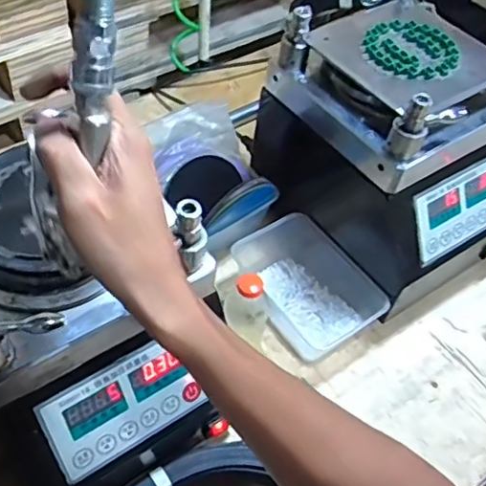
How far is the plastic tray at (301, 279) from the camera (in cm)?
74.2
